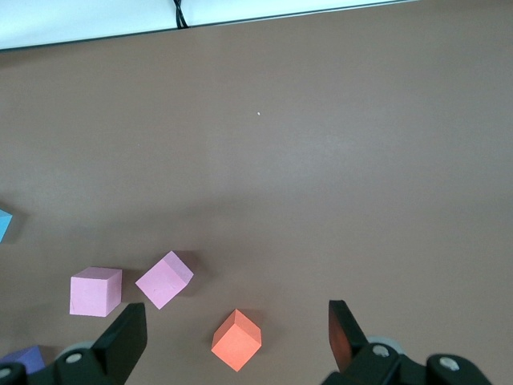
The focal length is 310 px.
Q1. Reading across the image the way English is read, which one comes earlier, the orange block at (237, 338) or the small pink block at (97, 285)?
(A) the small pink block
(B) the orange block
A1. (A) the small pink block

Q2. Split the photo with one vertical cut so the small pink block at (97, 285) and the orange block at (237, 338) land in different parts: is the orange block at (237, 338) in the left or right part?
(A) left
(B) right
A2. (B) right

